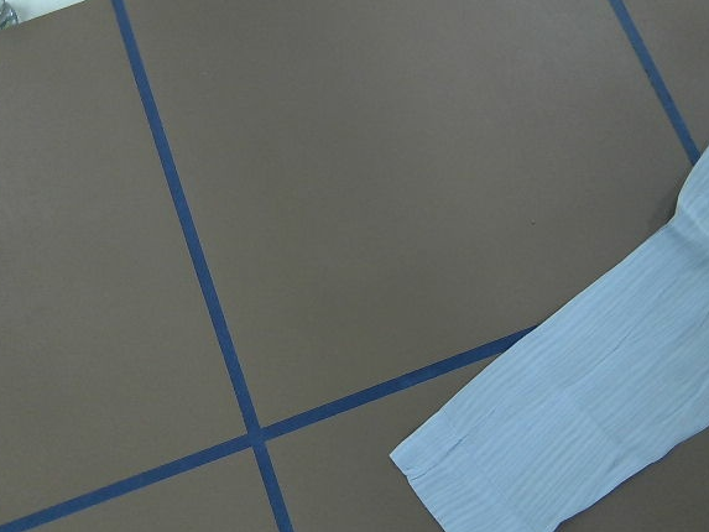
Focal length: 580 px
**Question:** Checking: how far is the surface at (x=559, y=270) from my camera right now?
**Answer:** 44.5 cm

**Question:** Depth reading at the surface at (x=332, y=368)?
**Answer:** 43.6 cm

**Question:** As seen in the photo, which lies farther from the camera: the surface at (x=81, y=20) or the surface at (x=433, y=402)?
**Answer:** the surface at (x=81, y=20)

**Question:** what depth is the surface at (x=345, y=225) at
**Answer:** 45.7 cm

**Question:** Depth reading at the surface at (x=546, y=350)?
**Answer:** 43.2 cm

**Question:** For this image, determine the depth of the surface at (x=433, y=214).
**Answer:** 45.7 cm

